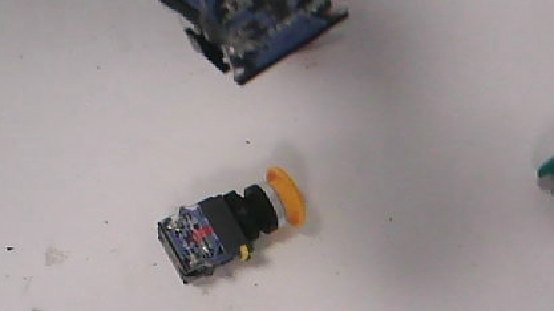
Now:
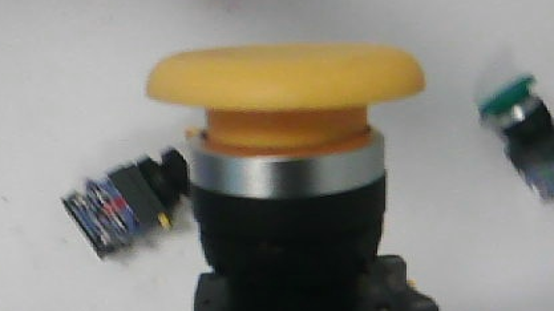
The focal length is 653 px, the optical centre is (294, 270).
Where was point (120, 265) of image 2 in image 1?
[201, 291]
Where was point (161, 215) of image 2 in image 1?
[243, 247]
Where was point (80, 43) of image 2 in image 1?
[182, 94]
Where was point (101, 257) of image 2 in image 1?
[185, 282]
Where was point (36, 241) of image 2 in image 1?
[130, 262]
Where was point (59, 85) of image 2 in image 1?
[161, 129]
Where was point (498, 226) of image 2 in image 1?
out of view
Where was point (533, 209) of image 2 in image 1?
out of view
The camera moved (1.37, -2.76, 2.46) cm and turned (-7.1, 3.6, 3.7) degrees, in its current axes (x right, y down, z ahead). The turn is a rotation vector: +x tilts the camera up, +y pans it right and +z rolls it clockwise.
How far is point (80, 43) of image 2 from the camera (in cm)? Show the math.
Match in image 1: (182, 94)
Lens distortion: small
With the camera's turn undone = (182, 94) rotated by (7.1, -3.6, -3.7) degrees = (119, 10)
Shift in x = 119 - 80 = 39 px
Pixels from centre = 119 - 294 = -175 px
Depth = (focal length · move right - pixels from centre · move ahead) / shift = (653 · 1.37 - (-175) · 2.46) / 39 = (894.61 - (-430.5)) / 39 = 1325.11 / 39 = 34.0 cm
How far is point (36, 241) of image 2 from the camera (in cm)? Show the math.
Match in image 1: (130, 262)
Lens distortion: small
With the camera's turn undone = (130, 262) rotated by (7.1, -3.6, -3.7) degrees = (81, 192)
Shift in y = 192 - 241 = -49 px
Pixels from centre = 192 - 270 = -78 px
Depth = (focal length · move down - pixels from centre · move ahead) / shift = (653 · (-2.76) - (-78) · 2.46) / (-49) = (-1802.28 - (-191.88)) / (-49) = -1610.4 / (-49) = 32.9 cm
